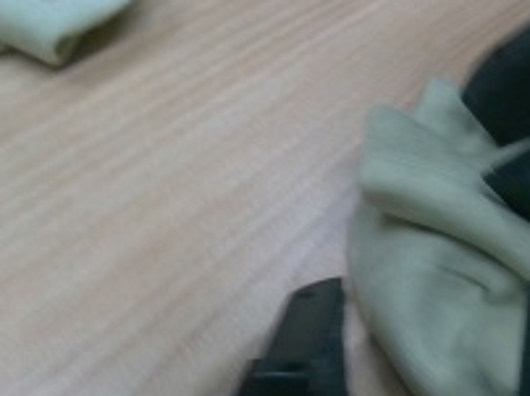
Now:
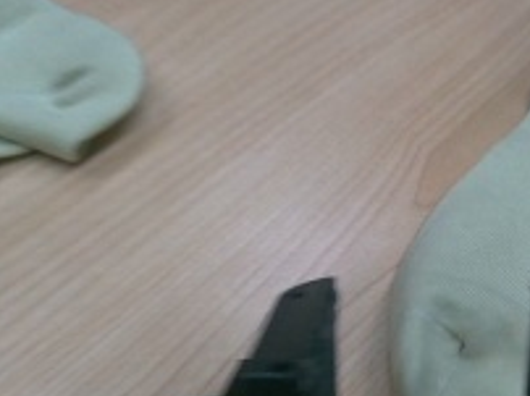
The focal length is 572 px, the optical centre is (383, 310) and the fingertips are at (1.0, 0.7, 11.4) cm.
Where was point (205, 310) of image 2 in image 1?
[194, 248]
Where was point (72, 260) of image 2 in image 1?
[40, 179]
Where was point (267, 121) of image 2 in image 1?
[290, 37]
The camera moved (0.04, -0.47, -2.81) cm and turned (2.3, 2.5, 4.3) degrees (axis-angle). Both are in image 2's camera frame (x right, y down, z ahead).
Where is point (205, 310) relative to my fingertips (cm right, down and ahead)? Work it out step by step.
Same point in image 1: (194, 248)
Lens distortion: small
With the camera's turn undone = (194, 248) rotated by (-2.3, -2.5, -4.3) degrees = (163, 286)
Shift in x = 163 - 205 = -42 px
Pixels from centre = 163 - 383 = -220 px
Depth = (focal length * move right - pixels from centre * move ahead) / shift = (572 * 0.04 - (-220) * (-2.81)) / (-42) = (22.88 - 618.2) / (-42) = -595.32 / (-42) = 14.2 cm
Right of the camera = (x - centre x) * depth / focal length = (205 - 383) * 14.2 / 572 = -4.4 cm
Down from the camera = (y - centre y) * depth / focal length = (310 - 310) * 14.2 / 572 = 0.0 cm
From the fingertips = (right, down, depth) - fingertips = (-4.4, 0.0, 14.2) - (1.0, 0.7, 11.4) = (-5.4, -0.7, 2.8) cm
If I closed now, would that point be between the fingertips? no
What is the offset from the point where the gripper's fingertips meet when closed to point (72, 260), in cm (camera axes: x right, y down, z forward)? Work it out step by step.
Same point in image 1: (40, 179)
Lens distortion: small
With the camera's turn undone = (40, 179) rotated by (-2.3, -2.5, -4.3) degrees = (0, 227)
Shift in x = 0 - 72 = -72 px
Pixels from centre = 0 - 383 = -383 px
Depth = (focal length * move right - pixels from centre * move ahead) / shift = (572 * 0.04 - (-383) * (-2.81)) / (-72) = (22.88 - 1076.23) / (-72) = -1053.35 / (-72) = 14.6 cm
Right of the camera = (x - centre x) * depth / focal length = (72 - 383) * 14.6 / 572 = -7.9 cm
Down from the camera = (y - centre y) * depth / focal length = (260 - 310) * 14.6 / 572 = -1.3 cm
From the fingertips = (right, down, depth) - fingertips = (-7.9, -1.3, 14.6) - (1.0, 0.7, 11.4) = (-8.9, -2.0, 3.2) cm
If I closed now, would that point be between the fingertips? no
